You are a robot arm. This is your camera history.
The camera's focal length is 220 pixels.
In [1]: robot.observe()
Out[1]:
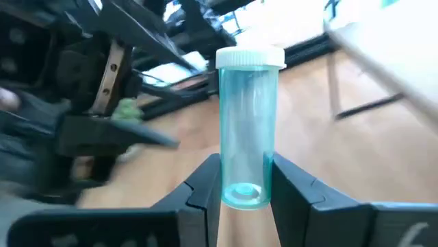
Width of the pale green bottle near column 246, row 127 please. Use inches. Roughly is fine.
roughly 1 inch

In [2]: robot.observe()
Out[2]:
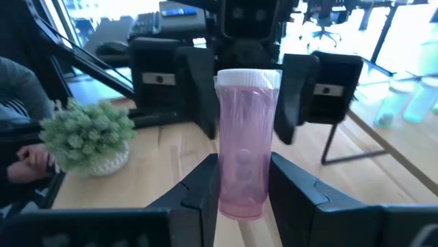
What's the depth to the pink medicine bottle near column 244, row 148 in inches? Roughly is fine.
roughly 4 inches

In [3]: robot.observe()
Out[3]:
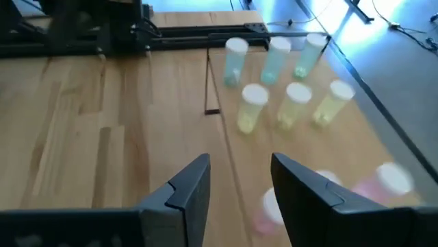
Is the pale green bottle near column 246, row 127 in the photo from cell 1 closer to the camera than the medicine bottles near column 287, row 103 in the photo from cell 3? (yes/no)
yes

